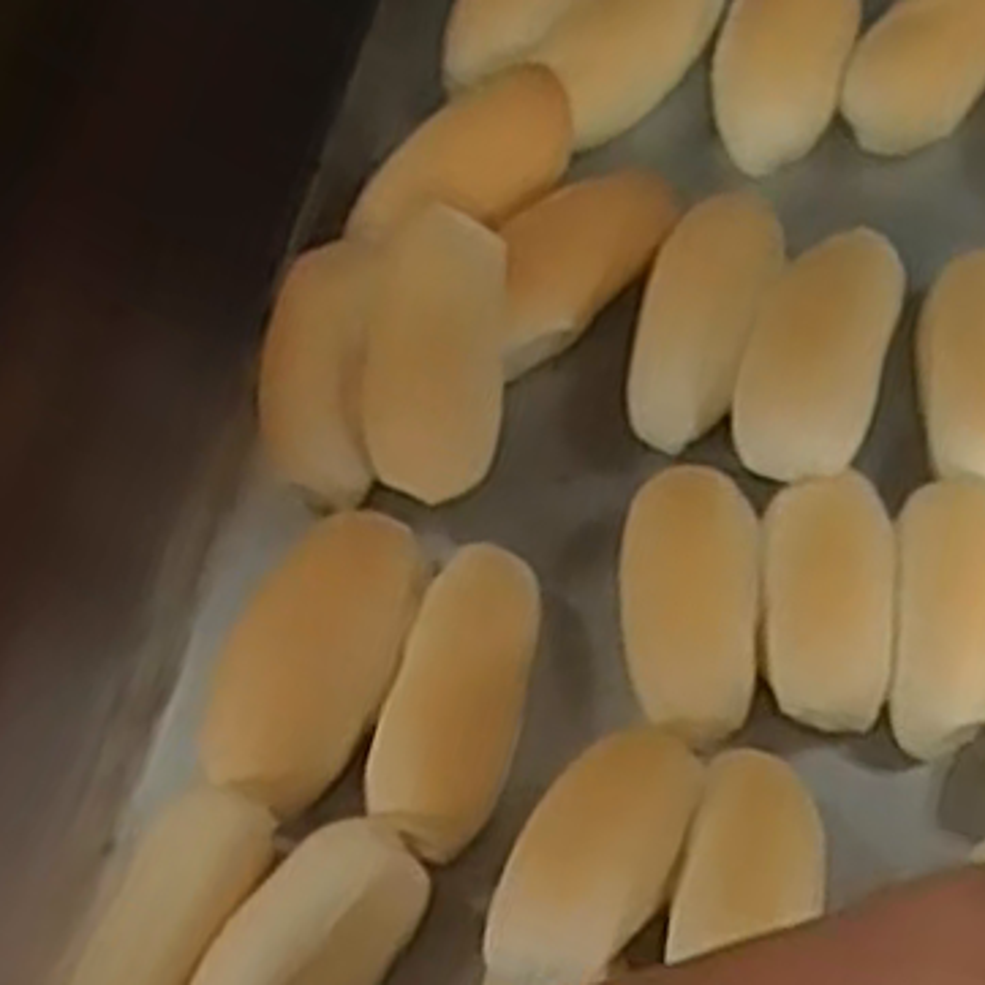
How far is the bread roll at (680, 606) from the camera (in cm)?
47.6
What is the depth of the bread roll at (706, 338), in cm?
51.3
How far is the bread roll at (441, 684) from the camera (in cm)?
46.7
